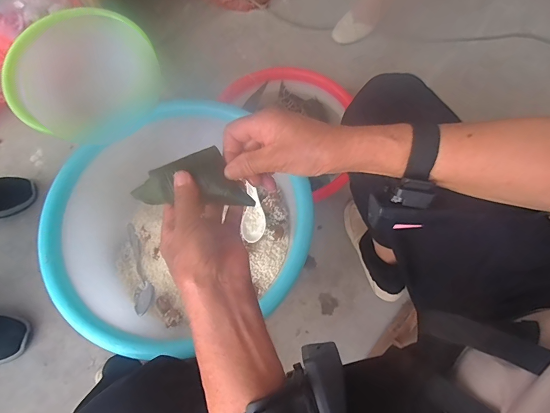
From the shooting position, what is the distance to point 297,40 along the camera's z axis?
1080 millimetres

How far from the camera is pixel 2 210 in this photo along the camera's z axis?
878mm

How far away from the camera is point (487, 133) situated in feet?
0.902

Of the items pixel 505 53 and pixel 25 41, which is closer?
pixel 25 41

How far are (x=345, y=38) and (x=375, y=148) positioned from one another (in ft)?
3.068

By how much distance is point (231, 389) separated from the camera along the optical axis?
249 millimetres

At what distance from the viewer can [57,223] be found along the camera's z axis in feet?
1.581

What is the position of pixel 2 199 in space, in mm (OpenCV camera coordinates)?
(-687, -18, 872)

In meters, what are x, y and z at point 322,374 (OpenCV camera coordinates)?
(0.037, 0.131, 0.269)

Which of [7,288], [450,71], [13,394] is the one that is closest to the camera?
[13,394]

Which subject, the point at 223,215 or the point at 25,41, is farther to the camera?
the point at 25,41

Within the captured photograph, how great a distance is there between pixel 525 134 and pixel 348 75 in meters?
0.882

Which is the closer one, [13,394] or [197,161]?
[197,161]

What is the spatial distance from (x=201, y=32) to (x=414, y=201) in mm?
1011

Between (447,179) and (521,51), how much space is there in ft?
3.667

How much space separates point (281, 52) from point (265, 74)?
0.774 feet

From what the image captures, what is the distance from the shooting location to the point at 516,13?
1.106 meters

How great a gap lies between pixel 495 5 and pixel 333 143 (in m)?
1.199

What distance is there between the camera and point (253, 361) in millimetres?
262

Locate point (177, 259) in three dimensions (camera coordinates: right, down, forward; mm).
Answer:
(-79, 43, 280)

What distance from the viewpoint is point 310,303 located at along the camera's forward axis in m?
0.788

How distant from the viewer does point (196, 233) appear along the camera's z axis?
28.7cm

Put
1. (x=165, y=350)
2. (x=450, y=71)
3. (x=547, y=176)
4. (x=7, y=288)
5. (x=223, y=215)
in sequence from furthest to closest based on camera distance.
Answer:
(x=450, y=71) > (x=7, y=288) > (x=165, y=350) > (x=223, y=215) > (x=547, y=176)
